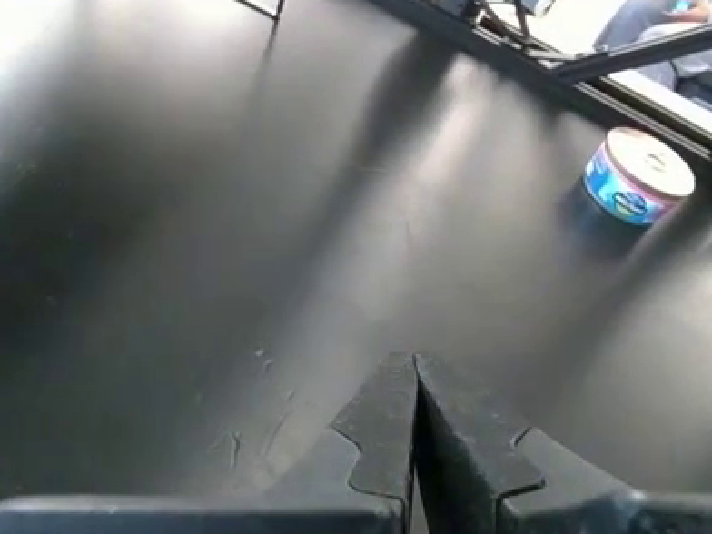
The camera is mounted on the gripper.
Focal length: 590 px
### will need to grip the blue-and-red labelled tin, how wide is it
Roughly 3.1 in.

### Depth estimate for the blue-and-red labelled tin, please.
Roughly 19.2 in.

